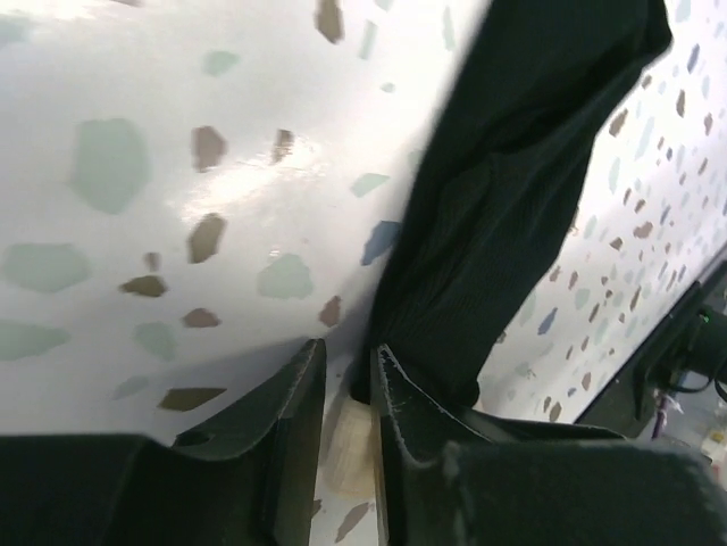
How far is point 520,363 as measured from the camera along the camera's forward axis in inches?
9.88

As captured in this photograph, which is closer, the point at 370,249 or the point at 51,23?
the point at 51,23

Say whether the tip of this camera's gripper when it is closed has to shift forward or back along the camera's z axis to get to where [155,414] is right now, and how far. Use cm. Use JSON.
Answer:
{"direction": "back", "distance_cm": 2.6}

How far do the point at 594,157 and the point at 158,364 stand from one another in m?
0.225

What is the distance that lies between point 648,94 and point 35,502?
30.5cm

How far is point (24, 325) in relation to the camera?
0.097 meters

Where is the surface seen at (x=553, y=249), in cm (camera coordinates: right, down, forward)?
(8.8, -1.3, 21.3)

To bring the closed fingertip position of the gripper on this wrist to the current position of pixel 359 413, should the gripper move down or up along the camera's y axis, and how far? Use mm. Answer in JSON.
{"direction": "down", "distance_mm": 26}

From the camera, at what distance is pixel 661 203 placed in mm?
310

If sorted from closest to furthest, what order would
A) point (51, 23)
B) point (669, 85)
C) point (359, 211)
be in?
point (51, 23) < point (359, 211) < point (669, 85)

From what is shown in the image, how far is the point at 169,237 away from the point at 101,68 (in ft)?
0.128

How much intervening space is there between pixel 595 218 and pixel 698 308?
25.9 centimetres

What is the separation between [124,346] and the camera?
0.367 feet

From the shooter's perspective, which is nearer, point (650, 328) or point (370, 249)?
point (370, 249)

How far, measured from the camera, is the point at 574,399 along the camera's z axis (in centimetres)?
32.2

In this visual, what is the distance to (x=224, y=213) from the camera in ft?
0.385

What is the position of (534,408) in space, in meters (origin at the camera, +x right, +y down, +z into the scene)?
(0.105, 0.085, 0.283)

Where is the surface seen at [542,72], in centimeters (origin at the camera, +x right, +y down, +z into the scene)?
(6.7, -8.0, 17.1)

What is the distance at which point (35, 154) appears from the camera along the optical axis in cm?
8.9

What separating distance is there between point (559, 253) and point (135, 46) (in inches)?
7.66

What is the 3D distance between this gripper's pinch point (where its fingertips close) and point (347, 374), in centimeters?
2.1

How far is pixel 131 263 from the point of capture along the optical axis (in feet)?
0.350

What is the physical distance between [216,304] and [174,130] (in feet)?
0.154

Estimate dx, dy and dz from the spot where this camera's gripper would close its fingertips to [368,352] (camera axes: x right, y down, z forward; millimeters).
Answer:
(7, 4, 21)

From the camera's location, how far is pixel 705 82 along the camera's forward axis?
0.962ft

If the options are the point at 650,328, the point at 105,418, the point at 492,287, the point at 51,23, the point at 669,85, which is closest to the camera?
the point at 51,23

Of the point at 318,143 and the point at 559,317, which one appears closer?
the point at 318,143
